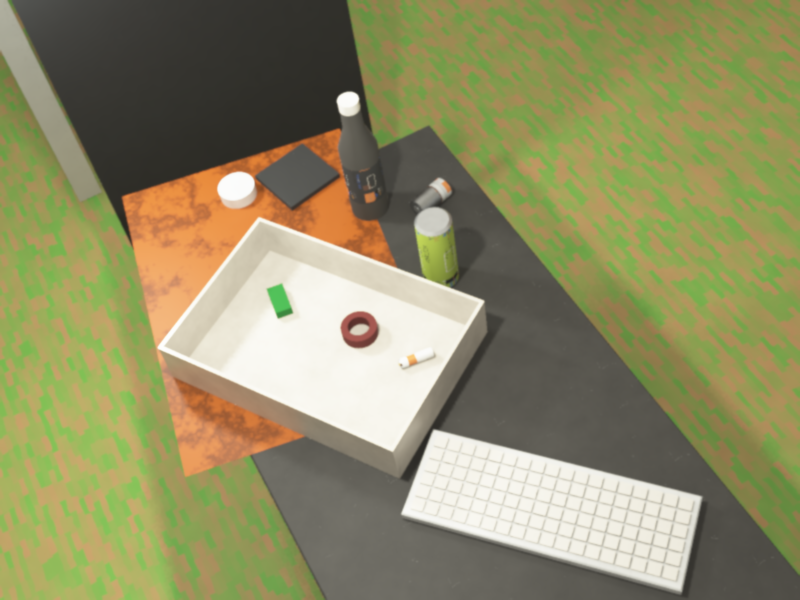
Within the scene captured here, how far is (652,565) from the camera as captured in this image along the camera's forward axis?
135.9 cm

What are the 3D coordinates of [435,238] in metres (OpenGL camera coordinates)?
(0.049, 0.086, -1.562)

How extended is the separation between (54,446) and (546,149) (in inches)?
52.09

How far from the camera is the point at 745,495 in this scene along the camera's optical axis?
2127 mm

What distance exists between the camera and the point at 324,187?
1.81 meters

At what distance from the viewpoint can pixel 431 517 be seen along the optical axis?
4.703 ft

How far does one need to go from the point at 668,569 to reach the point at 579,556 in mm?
107

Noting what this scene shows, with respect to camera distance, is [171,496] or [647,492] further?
[171,496]

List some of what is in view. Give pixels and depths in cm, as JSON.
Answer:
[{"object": "keyboard", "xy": [555, 510], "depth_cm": 141.6}, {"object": "can", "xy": [437, 246], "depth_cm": 157.7}]

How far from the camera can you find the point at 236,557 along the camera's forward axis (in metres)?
2.17

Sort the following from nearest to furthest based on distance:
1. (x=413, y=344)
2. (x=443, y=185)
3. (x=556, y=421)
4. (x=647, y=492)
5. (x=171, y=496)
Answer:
(x=647, y=492), (x=556, y=421), (x=413, y=344), (x=443, y=185), (x=171, y=496)

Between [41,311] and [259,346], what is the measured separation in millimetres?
1147

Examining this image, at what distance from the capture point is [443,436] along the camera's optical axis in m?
1.50

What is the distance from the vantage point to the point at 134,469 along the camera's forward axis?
2319 millimetres

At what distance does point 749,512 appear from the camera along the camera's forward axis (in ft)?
6.91

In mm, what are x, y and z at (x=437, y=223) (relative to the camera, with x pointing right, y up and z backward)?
(52, 107, -1566)

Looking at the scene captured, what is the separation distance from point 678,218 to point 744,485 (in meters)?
0.67
